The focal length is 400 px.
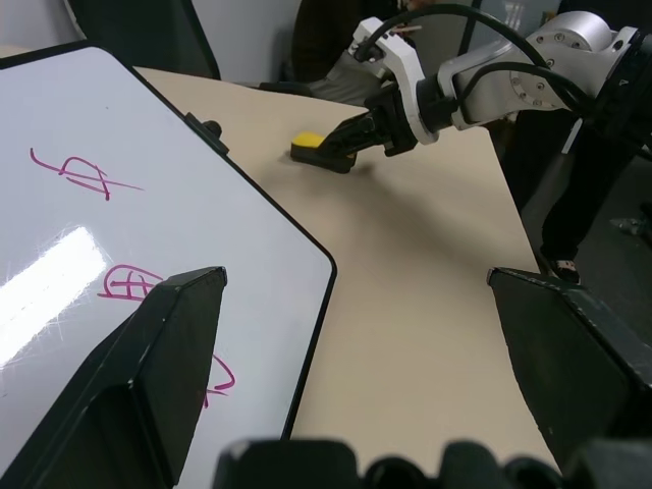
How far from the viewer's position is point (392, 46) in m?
0.332

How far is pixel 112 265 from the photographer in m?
0.162

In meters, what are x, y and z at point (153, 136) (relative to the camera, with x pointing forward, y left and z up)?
(0.216, 0.094, 0.061)

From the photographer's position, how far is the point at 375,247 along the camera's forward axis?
12.63 inches

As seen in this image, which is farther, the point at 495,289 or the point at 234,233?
the point at 234,233

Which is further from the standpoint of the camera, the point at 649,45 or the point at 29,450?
the point at 649,45

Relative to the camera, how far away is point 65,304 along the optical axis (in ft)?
0.465

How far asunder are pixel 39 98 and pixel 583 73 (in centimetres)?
32.4

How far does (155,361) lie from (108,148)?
0.162m

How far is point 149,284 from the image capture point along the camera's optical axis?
169 mm

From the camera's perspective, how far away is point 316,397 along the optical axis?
0.207 metres

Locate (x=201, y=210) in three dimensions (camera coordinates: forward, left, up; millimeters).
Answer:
(213, 67, 20)

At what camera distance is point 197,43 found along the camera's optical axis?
1004mm

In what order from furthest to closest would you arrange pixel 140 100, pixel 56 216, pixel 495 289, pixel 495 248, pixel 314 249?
1. pixel 495 248
2. pixel 314 249
3. pixel 140 100
4. pixel 56 216
5. pixel 495 289

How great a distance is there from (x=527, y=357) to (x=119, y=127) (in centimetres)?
20.7

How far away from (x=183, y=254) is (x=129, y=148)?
0.063 metres

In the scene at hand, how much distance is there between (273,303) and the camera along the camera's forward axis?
21.7cm

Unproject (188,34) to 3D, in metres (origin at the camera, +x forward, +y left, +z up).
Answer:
(0.970, 0.337, 0.526)

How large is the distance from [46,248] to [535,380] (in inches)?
6.42

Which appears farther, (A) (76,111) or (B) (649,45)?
(B) (649,45)

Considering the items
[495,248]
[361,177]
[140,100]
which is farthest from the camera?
[361,177]

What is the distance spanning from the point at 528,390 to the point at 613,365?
0.026m

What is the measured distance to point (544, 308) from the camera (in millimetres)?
79
